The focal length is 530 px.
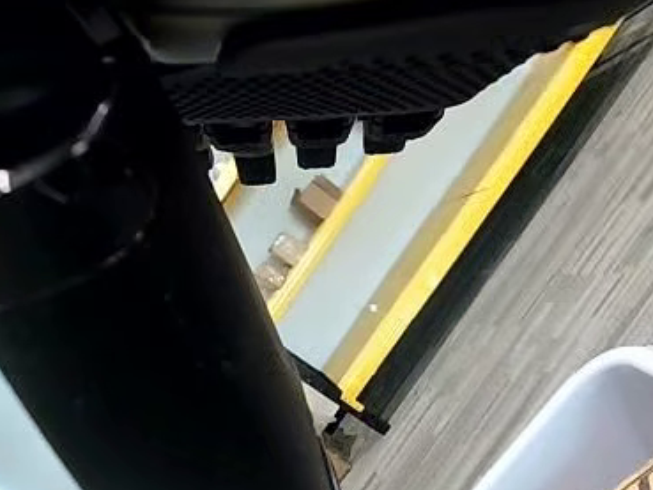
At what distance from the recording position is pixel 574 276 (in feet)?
4.471

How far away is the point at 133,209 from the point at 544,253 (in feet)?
5.304

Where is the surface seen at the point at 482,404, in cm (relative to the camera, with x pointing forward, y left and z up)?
(134.2, -38.2, -39.5)

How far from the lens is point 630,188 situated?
4.614ft

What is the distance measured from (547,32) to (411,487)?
1469 millimetres

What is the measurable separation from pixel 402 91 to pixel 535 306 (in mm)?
1452

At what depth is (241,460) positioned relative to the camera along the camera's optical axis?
6.3cm

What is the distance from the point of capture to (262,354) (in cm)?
6.4

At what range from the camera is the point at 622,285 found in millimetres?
1199

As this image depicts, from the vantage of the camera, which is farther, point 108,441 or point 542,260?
point 542,260

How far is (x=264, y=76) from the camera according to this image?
64mm

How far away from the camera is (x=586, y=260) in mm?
1366

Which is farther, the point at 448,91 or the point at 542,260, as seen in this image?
the point at 542,260

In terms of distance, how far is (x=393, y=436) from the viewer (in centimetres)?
160.9

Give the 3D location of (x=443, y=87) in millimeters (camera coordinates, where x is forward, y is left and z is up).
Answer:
(71, -14, 19)

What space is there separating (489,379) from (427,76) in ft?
4.653

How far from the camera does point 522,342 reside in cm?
136.5

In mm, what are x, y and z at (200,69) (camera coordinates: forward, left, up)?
(61, 14, 19)

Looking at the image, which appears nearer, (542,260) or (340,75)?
(340,75)

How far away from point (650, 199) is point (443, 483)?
2.619 ft
